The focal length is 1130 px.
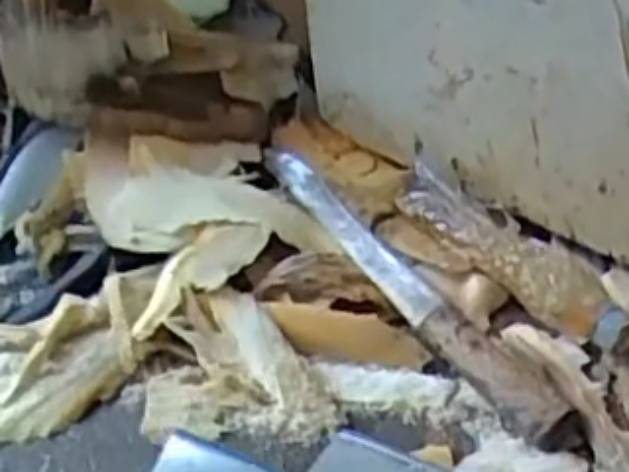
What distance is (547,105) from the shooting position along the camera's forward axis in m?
0.81

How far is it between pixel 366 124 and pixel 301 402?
322 millimetres

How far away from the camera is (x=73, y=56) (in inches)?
37.06

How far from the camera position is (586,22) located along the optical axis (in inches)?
29.51

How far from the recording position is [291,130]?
1016mm

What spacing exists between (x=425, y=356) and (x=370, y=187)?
191 mm

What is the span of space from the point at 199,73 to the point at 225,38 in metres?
0.05

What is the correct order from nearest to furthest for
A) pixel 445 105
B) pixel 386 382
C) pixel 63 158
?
pixel 386 382 → pixel 445 105 → pixel 63 158

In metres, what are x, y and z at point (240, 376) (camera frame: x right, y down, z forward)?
(-0.051, 0.099, 0.799)

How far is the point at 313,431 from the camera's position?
0.77 metres

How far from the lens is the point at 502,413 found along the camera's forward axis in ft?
2.46

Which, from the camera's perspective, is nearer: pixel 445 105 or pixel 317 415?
pixel 317 415

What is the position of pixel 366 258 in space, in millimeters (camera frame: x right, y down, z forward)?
(42, 18, 902)

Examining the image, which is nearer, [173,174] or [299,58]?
[173,174]

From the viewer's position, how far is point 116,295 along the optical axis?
0.86 metres

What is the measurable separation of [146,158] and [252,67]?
15.6 centimetres

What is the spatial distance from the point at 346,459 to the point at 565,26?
325mm

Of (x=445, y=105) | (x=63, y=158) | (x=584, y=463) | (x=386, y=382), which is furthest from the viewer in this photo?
(x=63, y=158)

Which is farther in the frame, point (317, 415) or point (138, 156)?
point (138, 156)

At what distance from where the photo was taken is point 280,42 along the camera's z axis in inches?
42.31

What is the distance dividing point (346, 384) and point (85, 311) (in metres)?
0.20

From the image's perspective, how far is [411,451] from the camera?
74.6cm

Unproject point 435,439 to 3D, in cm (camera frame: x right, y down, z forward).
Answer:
(8.2, 13.8, 75.8)
